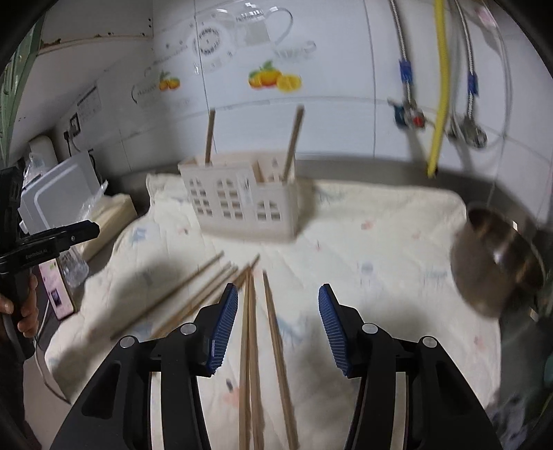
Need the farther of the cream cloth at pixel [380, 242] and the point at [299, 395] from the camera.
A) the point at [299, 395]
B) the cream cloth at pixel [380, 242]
B
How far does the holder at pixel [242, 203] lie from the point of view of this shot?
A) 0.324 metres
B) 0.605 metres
A
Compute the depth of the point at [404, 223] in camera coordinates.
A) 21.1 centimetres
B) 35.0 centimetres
B
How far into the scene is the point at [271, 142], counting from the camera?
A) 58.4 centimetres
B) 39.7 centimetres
B
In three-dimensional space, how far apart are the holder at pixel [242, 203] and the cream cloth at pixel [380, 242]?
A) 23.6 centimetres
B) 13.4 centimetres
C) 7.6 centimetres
A
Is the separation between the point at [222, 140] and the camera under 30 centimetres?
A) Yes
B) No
B
